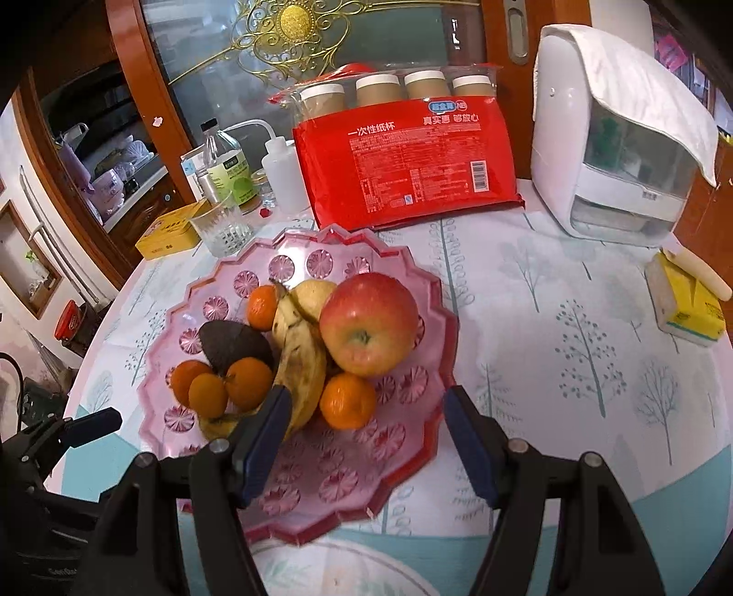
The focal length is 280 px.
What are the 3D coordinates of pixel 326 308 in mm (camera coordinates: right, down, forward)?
(-27, -5, 188)

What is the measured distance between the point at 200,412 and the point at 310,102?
1.119 ft

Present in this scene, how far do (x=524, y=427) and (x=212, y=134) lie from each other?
580 mm

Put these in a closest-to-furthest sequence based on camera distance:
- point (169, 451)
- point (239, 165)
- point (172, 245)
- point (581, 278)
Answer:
point (169, 451), point (581, 278), point (239, 165), point (172, 245)

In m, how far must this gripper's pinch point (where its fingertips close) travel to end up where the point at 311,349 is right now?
0.064

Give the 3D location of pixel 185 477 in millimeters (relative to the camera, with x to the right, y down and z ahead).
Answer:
(-55, 49, 61)

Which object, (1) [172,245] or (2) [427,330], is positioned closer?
(2) [427,330]

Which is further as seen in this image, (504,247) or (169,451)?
(504,247)

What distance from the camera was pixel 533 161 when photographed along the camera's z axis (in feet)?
1.087

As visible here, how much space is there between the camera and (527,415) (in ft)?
0.636

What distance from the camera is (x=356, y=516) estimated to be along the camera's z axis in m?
0.119

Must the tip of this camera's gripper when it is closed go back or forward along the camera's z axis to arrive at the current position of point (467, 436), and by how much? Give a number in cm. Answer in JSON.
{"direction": "back", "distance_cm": 4.4}

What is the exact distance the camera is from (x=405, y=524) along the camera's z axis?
16.3 centimetres

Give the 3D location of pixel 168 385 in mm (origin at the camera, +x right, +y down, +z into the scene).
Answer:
(-186, 65, 207)

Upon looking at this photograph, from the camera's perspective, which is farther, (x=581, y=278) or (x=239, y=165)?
(x=239, y=165)

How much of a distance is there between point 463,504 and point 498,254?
26.7 centimetres

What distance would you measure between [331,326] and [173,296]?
0.340m

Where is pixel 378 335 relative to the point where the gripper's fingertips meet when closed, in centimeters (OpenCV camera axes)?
(0.6, -2.4, 4.3)

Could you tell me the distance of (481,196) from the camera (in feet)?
1.048

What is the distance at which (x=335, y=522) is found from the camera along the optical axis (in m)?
0.119

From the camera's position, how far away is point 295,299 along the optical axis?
0.214 meters

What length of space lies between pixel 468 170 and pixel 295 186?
0.260 metres

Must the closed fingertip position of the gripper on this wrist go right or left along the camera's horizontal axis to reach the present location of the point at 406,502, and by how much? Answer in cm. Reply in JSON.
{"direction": "right", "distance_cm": 2.8}

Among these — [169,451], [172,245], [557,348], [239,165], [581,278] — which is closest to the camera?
[169,451]

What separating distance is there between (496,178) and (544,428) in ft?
0.984

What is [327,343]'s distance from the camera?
7.20 inches

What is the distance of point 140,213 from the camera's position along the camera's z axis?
0.993m
